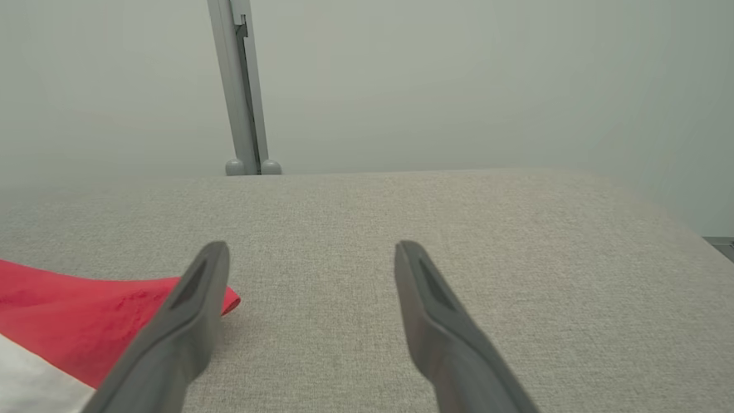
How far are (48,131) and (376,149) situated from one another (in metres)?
0.653

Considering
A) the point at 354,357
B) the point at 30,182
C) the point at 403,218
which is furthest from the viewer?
the point at 30,182

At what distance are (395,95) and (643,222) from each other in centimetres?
43.9

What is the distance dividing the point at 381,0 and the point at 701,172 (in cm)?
68.5

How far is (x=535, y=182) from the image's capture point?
1.571 feet

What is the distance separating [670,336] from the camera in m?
0.292

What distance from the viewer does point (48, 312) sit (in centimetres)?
20.5

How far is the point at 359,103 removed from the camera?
74.6 centimetres

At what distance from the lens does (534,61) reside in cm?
72.8

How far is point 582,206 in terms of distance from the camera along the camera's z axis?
1.421 feet

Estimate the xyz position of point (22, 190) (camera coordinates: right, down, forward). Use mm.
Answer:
(-432, -21, 452)

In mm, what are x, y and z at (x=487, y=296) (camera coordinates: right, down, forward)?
(85, 65, 309)

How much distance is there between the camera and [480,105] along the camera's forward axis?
0.762m

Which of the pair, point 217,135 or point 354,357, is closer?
point 354,357

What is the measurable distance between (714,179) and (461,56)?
22.15 inches

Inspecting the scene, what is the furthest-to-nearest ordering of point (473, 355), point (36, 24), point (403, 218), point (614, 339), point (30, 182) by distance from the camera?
point (30, 182), point (36, 24), point (403, 218), point (614, 339), point (473, 355)

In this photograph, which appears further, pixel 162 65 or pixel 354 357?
pixel 162 65

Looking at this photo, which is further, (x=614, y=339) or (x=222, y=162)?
(x=222, y=162)

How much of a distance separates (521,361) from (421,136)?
0.571 meters

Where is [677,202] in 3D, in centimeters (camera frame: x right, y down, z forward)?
(59.8, -0.7, 88.1)

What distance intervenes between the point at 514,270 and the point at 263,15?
561mm

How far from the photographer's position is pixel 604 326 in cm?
29.4

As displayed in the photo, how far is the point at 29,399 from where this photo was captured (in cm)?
17.8
